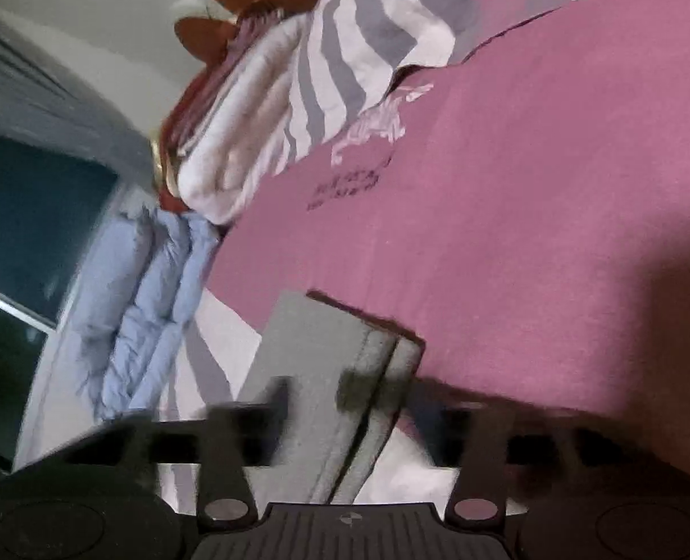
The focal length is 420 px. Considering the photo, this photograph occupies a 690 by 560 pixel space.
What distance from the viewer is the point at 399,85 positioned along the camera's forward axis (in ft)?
1.18

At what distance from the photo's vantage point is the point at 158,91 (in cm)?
164.6

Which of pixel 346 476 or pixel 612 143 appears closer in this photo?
pixel 612 143

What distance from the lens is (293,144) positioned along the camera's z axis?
0.62m

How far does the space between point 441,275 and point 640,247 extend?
0.09 m

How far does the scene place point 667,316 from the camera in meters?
0.09

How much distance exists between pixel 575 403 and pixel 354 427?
83mm

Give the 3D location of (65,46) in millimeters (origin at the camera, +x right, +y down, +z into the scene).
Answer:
(-1303, -1089, 1437)

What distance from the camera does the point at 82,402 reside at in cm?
81.0

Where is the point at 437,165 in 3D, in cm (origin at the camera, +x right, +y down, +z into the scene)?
(5.1, -6.4, 22.8)

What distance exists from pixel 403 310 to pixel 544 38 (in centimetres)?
16.4

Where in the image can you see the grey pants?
[312, 336]

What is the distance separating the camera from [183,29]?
108.2 cm

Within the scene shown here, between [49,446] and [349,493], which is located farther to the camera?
[49,446]

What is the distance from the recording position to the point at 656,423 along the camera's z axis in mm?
78

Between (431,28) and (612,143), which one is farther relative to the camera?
(431,28)

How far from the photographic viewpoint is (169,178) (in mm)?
812

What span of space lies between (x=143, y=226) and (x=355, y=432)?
2.647 feet
